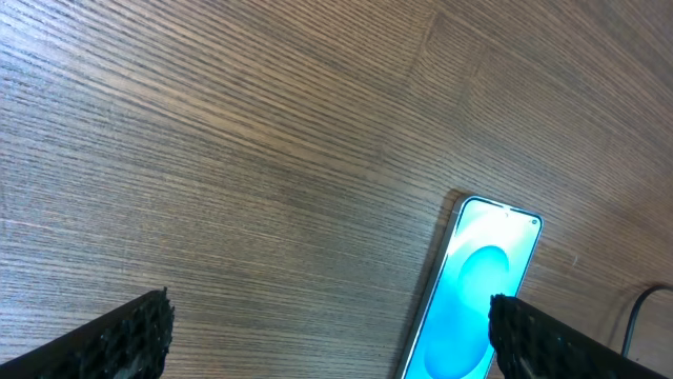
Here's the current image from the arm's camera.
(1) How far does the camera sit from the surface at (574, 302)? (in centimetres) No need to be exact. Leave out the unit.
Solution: 27
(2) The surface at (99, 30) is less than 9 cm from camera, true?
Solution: no
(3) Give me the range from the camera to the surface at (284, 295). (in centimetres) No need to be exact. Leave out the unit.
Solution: 18
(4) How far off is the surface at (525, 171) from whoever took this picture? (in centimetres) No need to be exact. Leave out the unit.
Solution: 22
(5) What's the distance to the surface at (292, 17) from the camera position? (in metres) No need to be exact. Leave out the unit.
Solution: 0.15
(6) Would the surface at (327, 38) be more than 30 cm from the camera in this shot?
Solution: no
